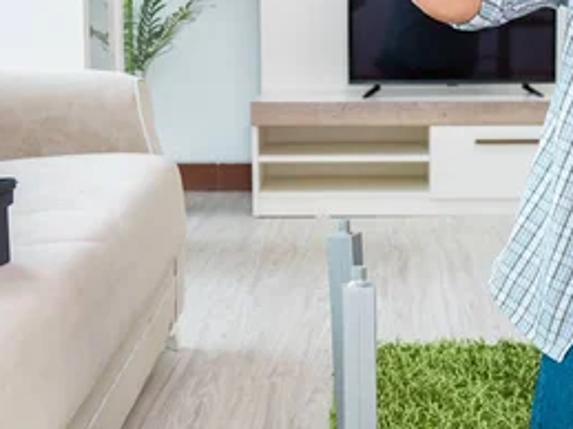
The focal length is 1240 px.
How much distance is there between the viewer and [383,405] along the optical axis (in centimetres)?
235

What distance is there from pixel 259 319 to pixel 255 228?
125 centimetres

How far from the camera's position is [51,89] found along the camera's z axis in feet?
8.70

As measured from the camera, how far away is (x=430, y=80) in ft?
15.3

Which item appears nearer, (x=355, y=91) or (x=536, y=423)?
(x=536, y=423)

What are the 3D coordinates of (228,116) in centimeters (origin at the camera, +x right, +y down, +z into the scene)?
(-23, -40, 503)

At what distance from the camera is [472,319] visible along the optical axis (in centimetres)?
306

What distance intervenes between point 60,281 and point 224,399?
888 mm

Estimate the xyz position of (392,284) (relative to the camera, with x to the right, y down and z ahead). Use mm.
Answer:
(295, 193, 3454)

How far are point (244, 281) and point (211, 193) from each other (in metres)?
1.53

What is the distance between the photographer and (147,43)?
471 centimetres

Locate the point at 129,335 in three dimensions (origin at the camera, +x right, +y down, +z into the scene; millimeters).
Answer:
(-281, 215, 2278)

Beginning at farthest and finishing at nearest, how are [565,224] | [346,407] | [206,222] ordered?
[206,222] → [565,224] → [346,407]

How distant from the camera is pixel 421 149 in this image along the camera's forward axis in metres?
4.72

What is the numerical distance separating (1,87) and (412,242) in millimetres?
1800

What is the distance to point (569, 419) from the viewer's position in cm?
168

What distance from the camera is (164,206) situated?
251 cm

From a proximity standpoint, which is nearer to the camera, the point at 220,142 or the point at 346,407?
the point at 346,407

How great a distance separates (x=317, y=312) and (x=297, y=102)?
1457mm

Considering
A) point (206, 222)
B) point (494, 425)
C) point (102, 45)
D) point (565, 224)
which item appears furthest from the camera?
point (206, 222)

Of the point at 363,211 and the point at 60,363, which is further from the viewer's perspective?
the point at 363,211

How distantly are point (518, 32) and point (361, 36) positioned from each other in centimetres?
59

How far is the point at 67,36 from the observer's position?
127 inches
